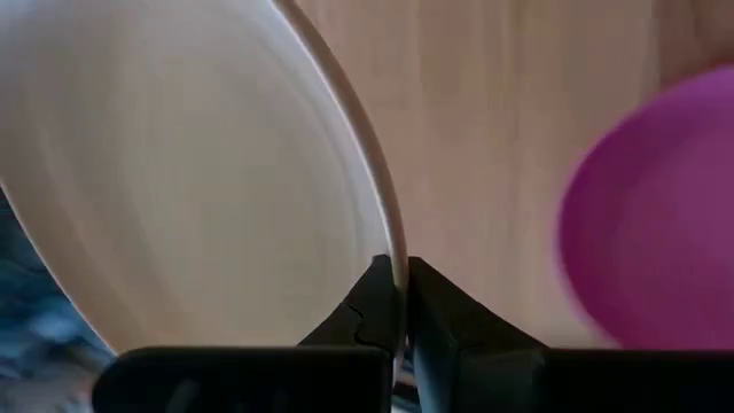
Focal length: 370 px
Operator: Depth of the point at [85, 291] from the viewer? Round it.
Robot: Maybe 7 inches.
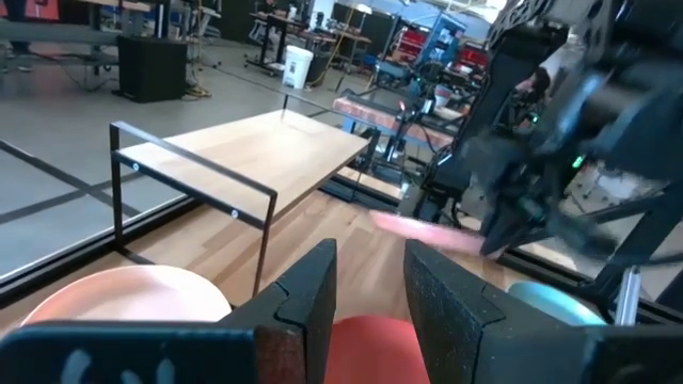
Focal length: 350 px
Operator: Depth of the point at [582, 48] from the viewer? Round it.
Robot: Maybe 12 inches.
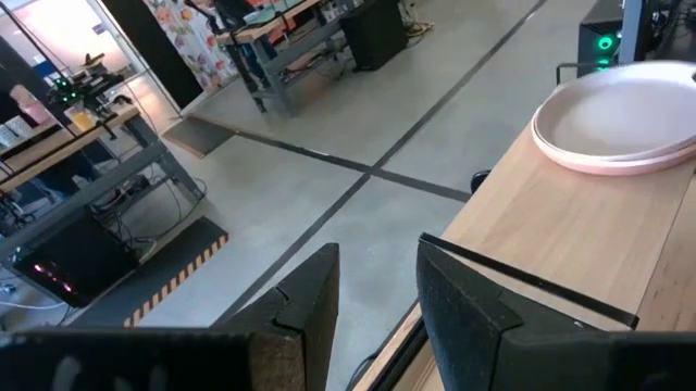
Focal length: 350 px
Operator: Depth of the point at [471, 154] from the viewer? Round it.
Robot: Maybe 85 inches.
